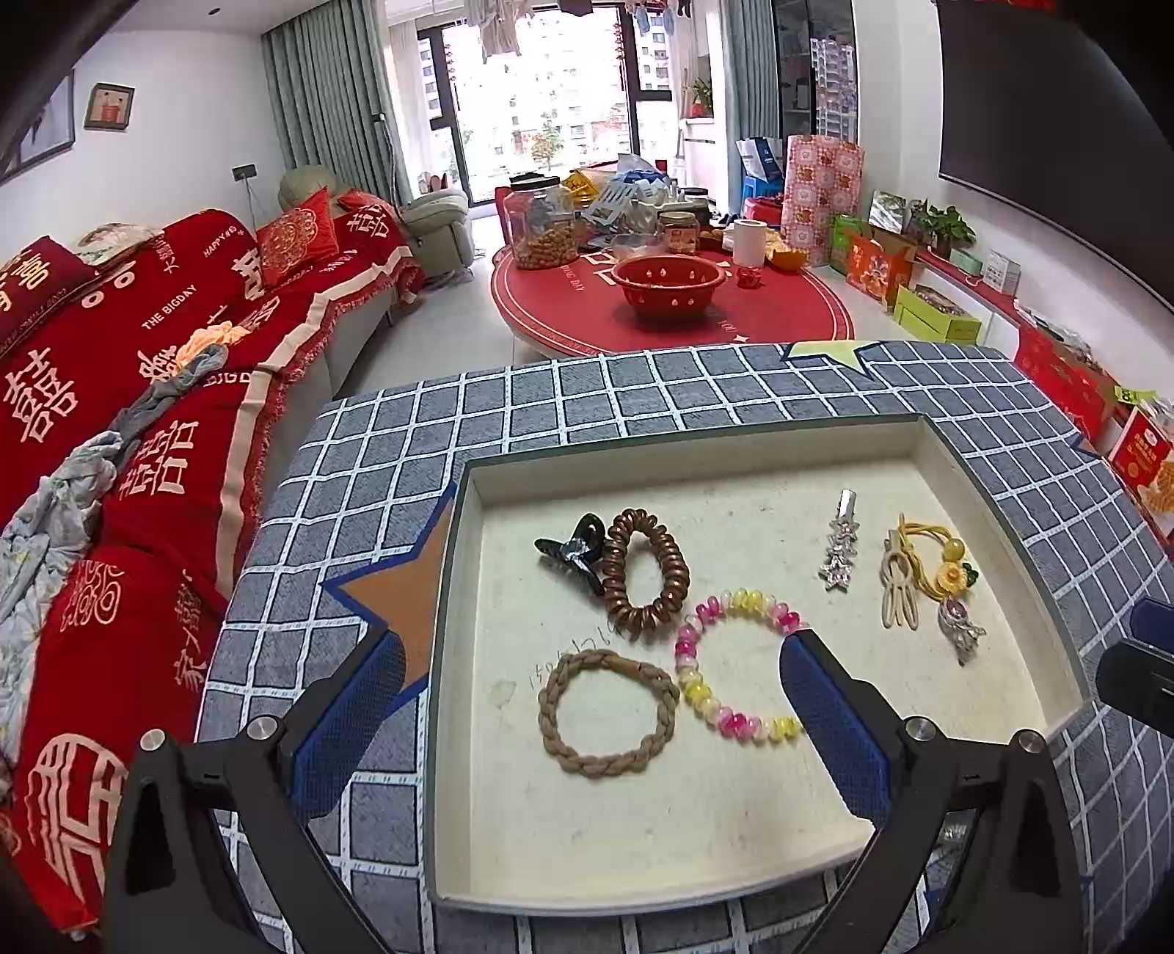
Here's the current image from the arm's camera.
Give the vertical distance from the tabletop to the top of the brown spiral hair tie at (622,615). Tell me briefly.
Its top is 2.8 cm up.
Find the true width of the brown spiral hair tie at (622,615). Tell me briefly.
It's about 4.0 cm across.
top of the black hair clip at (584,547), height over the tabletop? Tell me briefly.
Its top is 2.8 cm up.
